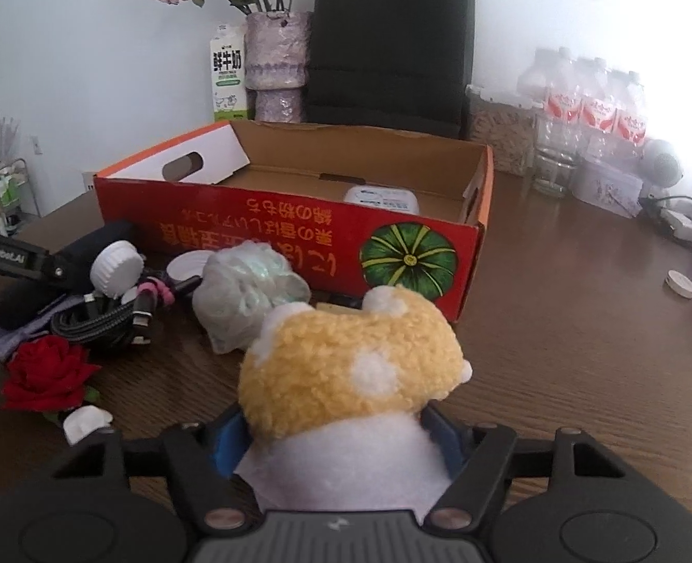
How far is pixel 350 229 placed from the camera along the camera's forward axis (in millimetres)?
231

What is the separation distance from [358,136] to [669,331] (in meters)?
0.384

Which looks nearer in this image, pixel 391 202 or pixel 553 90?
pixel 391 202

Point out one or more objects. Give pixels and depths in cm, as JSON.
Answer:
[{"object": "plush toy", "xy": [354, 369], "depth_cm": 11.4}, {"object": "red box", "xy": [286, 230], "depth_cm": 24.8}]

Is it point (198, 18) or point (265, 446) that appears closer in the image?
point (265, 446)

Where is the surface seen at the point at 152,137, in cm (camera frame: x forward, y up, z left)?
(93.1, 41.4, 53.6)

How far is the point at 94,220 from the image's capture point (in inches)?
15.34

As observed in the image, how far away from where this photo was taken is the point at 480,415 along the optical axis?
0.186m

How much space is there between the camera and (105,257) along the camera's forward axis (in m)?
0.231

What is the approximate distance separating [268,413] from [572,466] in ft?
0.278

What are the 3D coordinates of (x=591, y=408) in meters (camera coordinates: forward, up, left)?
(0.186, -0.072, -0.147)

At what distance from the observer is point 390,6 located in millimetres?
483

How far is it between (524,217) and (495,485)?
40.3cm

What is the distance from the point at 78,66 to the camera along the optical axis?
89.0cm

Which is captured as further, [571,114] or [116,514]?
[571,114]

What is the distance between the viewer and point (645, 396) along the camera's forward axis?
0.626 feet

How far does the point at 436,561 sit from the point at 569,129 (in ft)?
2.066

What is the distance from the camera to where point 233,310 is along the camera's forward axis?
195mm
